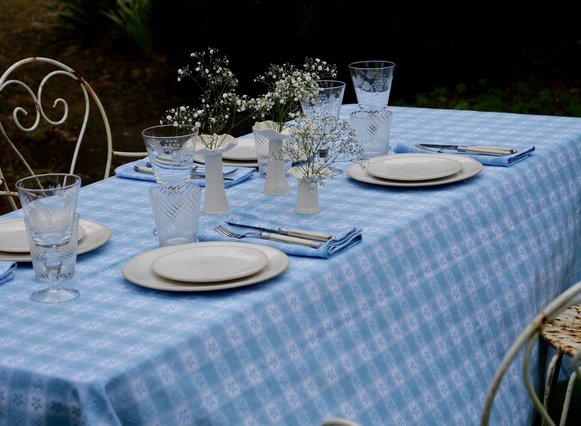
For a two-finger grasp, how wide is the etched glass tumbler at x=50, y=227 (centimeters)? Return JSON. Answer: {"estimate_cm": 7.4}
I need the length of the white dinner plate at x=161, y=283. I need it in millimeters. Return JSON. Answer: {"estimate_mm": 255}
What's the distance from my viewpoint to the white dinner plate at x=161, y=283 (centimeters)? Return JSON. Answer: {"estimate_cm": 156.8}
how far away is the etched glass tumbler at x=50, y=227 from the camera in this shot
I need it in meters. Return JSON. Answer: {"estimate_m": 1.520}
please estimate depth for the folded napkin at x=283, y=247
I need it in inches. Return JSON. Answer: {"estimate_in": 66.5}
